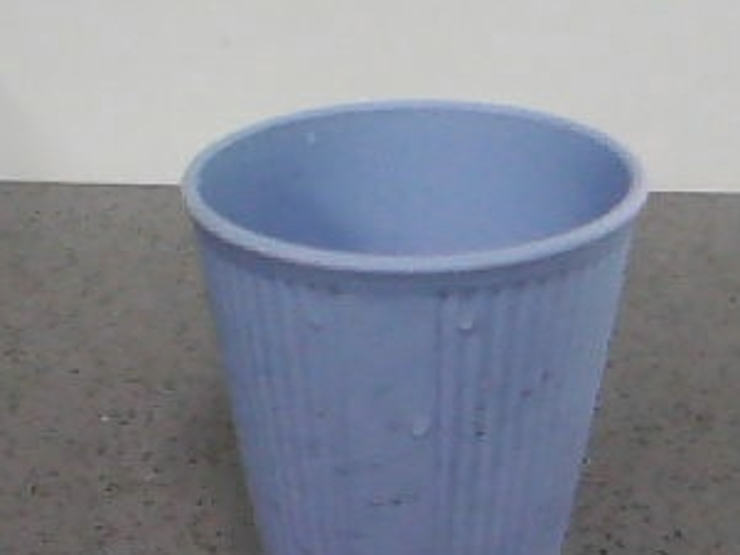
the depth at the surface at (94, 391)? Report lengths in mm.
358
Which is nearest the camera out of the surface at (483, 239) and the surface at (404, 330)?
surface at (404, 330)
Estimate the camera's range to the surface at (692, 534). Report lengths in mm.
294
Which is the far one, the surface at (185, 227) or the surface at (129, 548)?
surface at (185, 227)
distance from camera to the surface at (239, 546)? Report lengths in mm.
289
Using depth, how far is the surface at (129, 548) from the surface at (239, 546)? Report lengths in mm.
27
